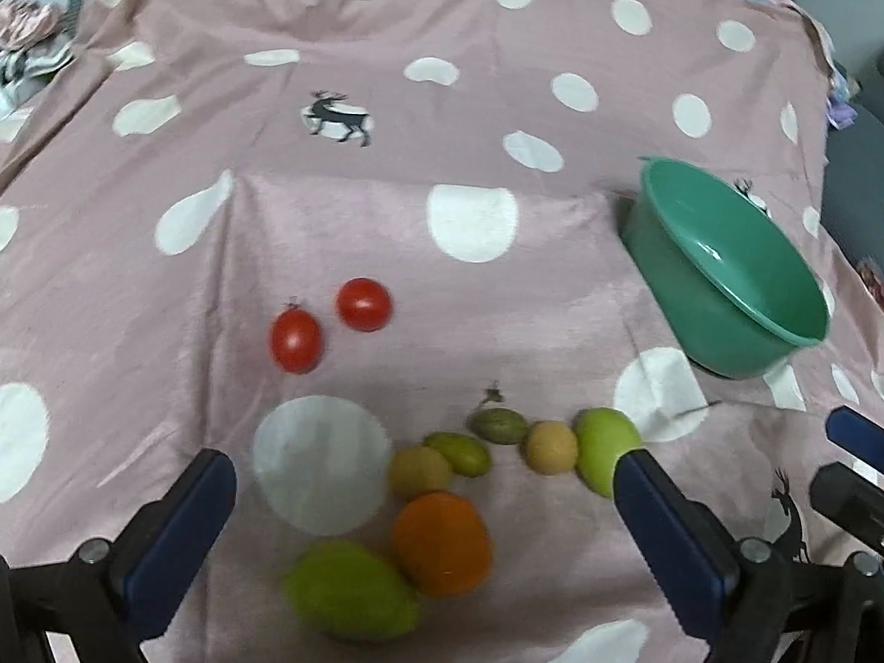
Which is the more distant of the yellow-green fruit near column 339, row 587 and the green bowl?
the green bowl
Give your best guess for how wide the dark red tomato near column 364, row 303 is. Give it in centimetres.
about 3.0cm
